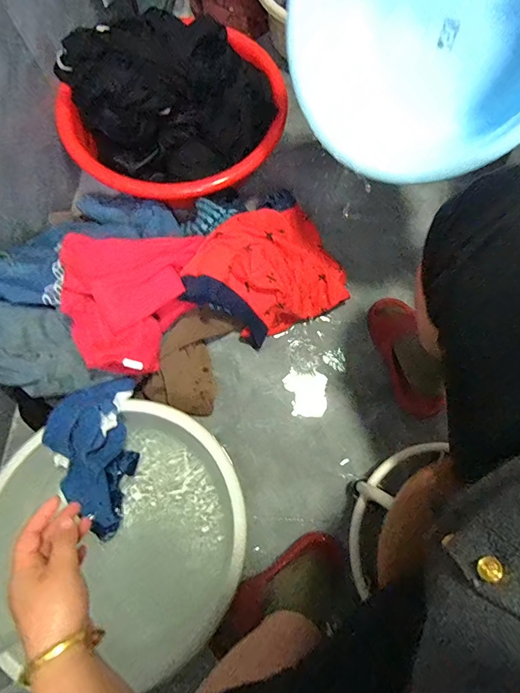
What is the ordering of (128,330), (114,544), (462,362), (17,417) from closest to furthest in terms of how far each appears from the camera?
1. (462,362)
2. (128,330)
3. (114,544)
4. (17,417)

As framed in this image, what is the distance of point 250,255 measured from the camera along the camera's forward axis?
673 mm

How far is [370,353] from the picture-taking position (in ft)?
2.742

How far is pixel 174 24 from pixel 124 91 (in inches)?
9.04

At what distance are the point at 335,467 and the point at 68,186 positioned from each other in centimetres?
82.8

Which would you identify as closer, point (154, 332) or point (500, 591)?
point (500, 591)

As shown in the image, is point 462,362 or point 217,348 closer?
point 462,362

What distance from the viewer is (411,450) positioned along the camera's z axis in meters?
0.668

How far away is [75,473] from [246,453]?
29.9cm

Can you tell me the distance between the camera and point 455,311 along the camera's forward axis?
45.9 centimetres

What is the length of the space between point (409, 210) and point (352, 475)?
597 mm

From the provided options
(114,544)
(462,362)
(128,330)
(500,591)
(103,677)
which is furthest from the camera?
(114,544)

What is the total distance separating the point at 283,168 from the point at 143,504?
791 millimetres

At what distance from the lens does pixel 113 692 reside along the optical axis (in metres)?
0.321

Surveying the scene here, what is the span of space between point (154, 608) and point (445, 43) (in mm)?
992

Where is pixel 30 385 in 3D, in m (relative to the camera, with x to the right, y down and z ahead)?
(-0.379, 0.061, 0.671)

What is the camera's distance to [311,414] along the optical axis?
802 mm

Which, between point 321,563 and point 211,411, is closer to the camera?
point 321,563

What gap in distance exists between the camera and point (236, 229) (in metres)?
0.671

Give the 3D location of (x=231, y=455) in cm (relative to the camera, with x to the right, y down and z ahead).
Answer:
(-5.2, 20.8, 76.6)

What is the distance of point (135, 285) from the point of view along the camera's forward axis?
62.9cm

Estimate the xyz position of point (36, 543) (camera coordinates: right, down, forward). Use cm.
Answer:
(-20.7, 18.2, 38.7)

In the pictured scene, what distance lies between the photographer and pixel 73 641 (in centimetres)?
33.2
